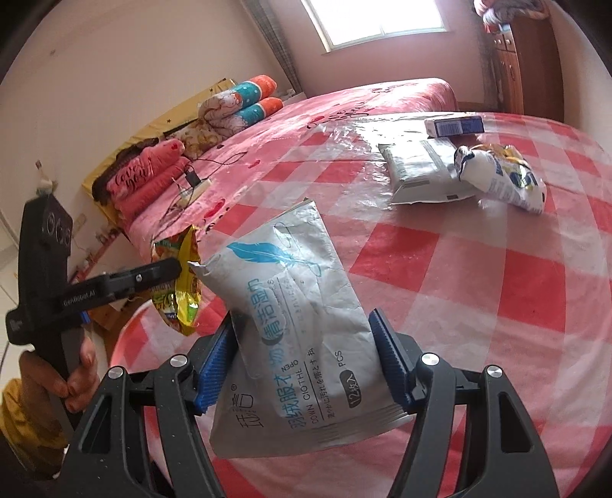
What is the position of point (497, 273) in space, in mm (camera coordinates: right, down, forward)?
(128, 14, 121)

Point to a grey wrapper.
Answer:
(421, 172)

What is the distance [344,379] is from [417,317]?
70mm

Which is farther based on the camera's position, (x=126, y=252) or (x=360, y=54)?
(x=360, y=54)

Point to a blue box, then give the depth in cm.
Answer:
(455, 125), 21.5 cm

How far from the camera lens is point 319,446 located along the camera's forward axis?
76mm

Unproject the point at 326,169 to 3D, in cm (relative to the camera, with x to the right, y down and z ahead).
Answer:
(2.5, -11.2, 30.2)

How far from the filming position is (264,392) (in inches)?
3.35

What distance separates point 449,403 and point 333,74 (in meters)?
3.035

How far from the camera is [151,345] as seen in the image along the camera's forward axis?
0.209 meters

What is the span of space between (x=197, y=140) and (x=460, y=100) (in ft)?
8.268

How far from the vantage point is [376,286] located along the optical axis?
0.158m

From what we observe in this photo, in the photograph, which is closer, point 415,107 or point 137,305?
point 415,107

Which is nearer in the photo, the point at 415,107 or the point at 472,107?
the point at 415,107

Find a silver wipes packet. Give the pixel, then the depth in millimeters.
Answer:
(290, 326), 95 millimeters

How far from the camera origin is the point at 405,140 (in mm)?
280

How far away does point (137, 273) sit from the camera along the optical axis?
0.465 feet

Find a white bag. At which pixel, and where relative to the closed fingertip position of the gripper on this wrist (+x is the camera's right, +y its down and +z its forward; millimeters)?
(501, 180), offset (145, -91, -2)

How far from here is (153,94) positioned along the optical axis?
4.954 ft

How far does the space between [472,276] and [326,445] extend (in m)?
0.133

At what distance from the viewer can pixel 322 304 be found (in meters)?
0.101
